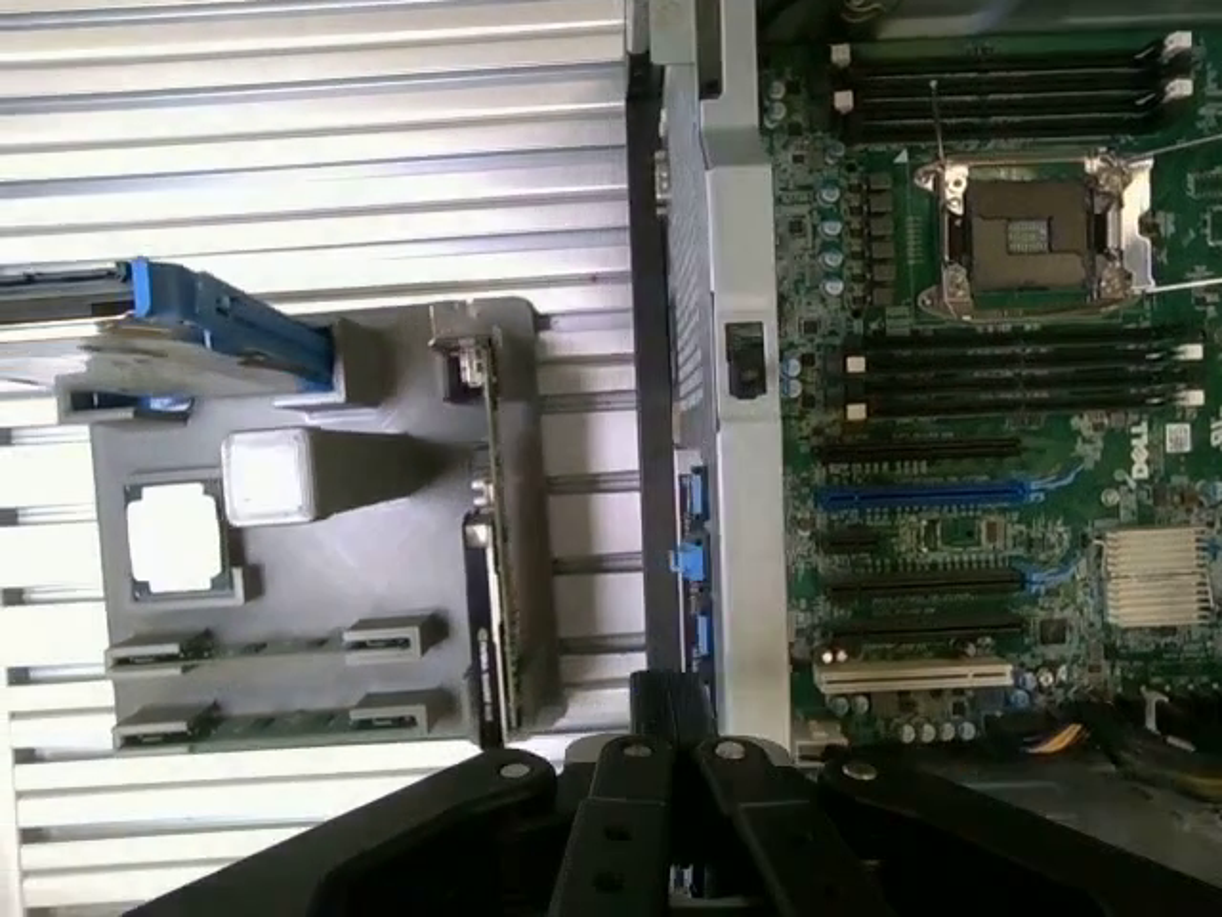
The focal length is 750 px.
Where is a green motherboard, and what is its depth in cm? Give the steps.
Position in the image: (999, 205)
Opposite edges: (990, 39), (1015, 710)
Span in pixels = √((1015 − 990)² + (710 − 39)²) = 671 px
Real span ≈ 30.5 cm
Depth = focal length × real span / span in pixels = 750 × 30.5 / 671 = 34.1 cm
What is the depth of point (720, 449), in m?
0.194
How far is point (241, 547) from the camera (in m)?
0.359
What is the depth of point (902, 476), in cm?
34.5
